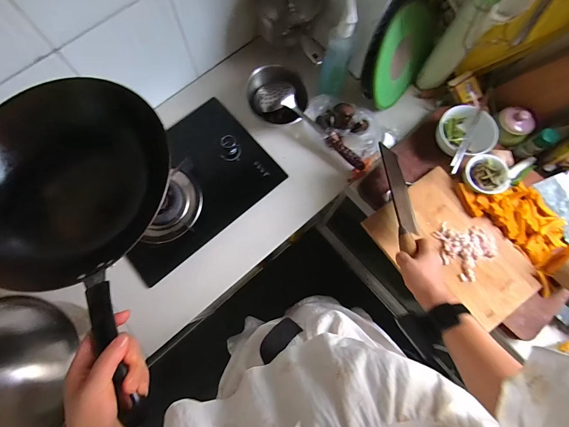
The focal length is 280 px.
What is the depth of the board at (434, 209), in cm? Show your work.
Edges: (386, 202), (500, 324)
Physical size ≈ 37.2 cm
Size in pixels = √((500 - 386)² + (324 - 202)²) = 167 px
Depth = focal length · physical size / size in pixels = 280 · 37.2 / 167 = 62.4 cm
